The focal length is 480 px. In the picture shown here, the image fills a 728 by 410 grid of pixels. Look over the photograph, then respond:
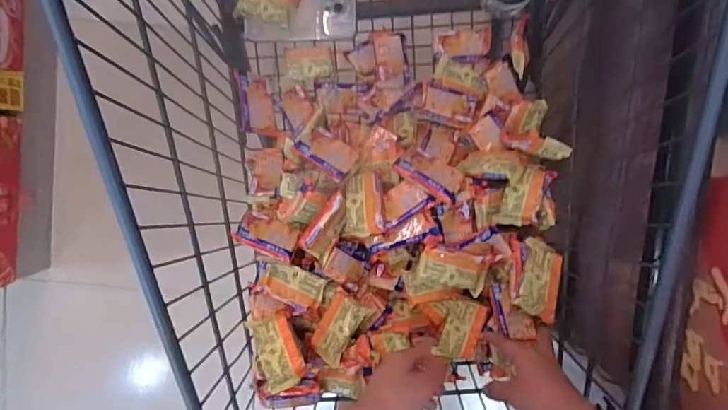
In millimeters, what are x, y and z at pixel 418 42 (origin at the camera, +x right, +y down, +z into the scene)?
(73, -216, 633)

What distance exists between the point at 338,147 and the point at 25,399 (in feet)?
4.116

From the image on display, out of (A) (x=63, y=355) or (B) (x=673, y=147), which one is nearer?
(B) (x=673, y=147)

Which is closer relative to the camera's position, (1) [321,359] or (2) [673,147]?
(2) [673,147]

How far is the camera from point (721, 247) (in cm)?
33.5

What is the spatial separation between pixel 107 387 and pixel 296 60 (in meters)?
1.298

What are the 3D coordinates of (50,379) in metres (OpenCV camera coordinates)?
(-0.843, 0.469, 1.278)

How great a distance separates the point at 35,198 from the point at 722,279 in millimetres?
1182

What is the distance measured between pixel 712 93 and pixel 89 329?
146.1cm

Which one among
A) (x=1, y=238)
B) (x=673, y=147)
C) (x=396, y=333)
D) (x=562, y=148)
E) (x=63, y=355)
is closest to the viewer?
(x=673, y=147)

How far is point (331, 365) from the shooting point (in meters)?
0.535

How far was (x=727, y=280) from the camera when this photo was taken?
32.4 cm

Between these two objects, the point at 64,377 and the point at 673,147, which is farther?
the point at 64,377

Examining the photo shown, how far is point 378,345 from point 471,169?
0.234 meters

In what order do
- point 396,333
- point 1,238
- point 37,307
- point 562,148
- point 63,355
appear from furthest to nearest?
point 63,355, point 37,307, point 1,238, point 396,333, point 562,148

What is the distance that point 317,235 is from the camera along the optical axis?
1.750ft

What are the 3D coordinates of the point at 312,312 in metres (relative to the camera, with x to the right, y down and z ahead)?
(-0.059, 0.124, 0.550)

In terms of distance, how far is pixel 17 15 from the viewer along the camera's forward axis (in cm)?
90.7

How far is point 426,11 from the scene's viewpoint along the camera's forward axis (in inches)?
24.99

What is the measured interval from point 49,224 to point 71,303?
0.831 ft

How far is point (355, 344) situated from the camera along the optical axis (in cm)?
55.1

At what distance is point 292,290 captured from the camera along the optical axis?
0.532 meters

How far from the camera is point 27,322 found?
1.147 metres
